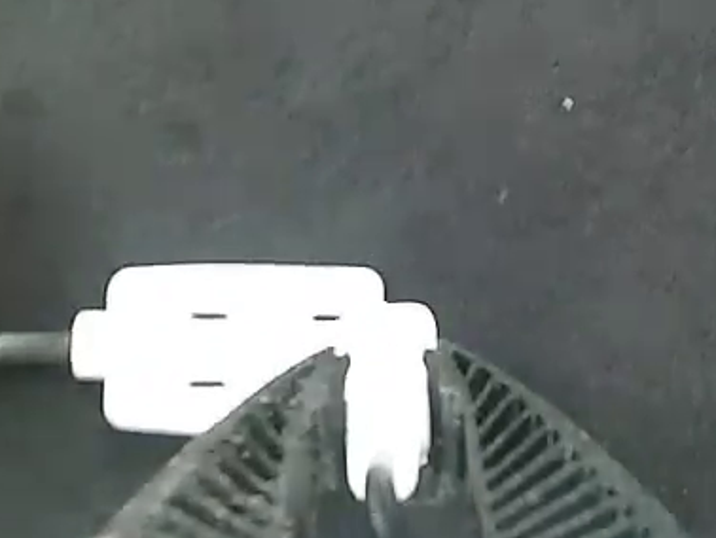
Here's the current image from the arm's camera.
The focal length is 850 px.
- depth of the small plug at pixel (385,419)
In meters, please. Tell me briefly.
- The small plug at pixel (385,419) lies at roughly 0.13 meters from the camera.
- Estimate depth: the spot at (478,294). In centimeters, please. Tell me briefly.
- From the lens, the spot at (478,294) is about 17 centimeters away.
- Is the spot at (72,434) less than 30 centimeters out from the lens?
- Yes
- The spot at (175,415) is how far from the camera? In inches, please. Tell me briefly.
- The camera is separated from the spot at (175,415) by 6 inches.
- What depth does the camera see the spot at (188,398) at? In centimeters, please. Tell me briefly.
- Measured from the camera, the spot at (188,398) is 15 centimeters away.
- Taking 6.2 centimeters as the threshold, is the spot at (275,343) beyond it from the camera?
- Yes
